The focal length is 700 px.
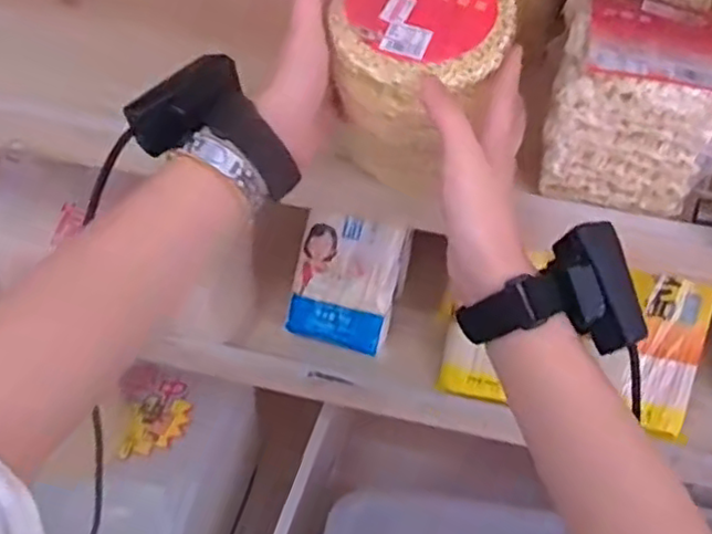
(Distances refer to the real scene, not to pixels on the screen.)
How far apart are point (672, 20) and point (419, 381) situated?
430 millimetres

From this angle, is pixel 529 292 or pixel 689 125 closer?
pixel 529 292

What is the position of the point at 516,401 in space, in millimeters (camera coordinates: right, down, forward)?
(88, 73, 371)

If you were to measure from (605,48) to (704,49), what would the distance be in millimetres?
71

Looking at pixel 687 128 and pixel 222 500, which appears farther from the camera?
pixel 222 500

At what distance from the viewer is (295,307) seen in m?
0.767

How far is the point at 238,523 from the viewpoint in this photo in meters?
0.978

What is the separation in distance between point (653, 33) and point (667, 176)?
96mm

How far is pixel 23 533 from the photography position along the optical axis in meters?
0.311

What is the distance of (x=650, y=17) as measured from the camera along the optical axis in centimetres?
45.6

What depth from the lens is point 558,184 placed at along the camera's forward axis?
49.4 centimetres

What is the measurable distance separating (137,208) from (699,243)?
358 mm

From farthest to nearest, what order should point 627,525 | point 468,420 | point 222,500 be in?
point 222,500 > point 468,420 > point 627,525

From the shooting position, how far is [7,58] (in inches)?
27.08

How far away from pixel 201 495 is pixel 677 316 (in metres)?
0.548

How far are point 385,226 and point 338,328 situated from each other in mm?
121

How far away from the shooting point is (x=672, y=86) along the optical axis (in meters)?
0.413

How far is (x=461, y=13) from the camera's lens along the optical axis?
43.0 cm

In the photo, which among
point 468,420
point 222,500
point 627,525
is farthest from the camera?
point 222,500

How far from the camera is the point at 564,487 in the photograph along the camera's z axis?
0.359 meters

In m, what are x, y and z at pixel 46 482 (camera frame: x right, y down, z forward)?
(-0.297, 0.210, 0.726)

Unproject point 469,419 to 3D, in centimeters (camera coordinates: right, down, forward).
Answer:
(12.1, 16.0, 72.8)

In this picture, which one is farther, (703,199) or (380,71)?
(703,199)
